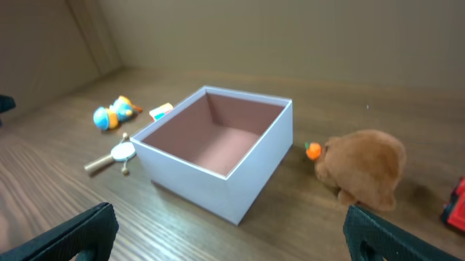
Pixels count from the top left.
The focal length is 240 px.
Input: Dragging both straight at the camera, does the brown plush reach it before the short wooden handle?
Output: Yes.
Input: Starting from the centre of the picture, which direction leads away from the brown plush, left or right?
Output: Left.
Input: Suppose someone exchanges the positions of the brown plush and the short wooden handle; where would the short wooden handle sit relative to the brown plush in the photo, right or left?
Output: Right.
Input: Moving straight from the camera at a steady speed, which of the brown plush or the short wooden handle would be reached later?
Output: The short wooden handle.
Input: Moving the short wooden handle which way, right or left, would make it more off-centre in the picture?
Output: Left.
